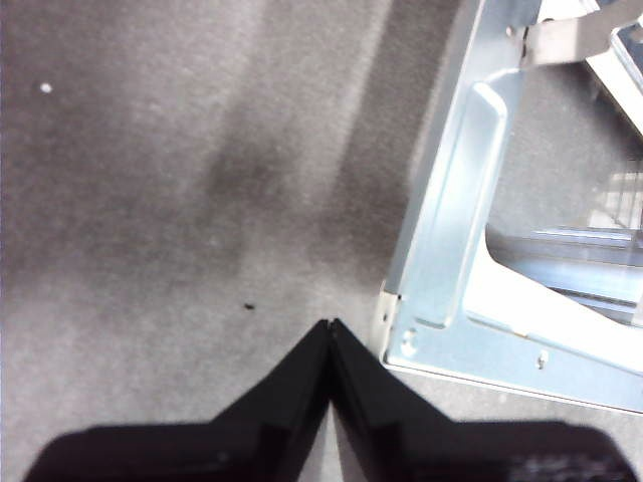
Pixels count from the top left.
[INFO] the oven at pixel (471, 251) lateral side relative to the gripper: right
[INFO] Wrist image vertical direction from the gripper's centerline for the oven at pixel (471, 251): up
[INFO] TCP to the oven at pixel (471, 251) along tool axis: 0.026 metres
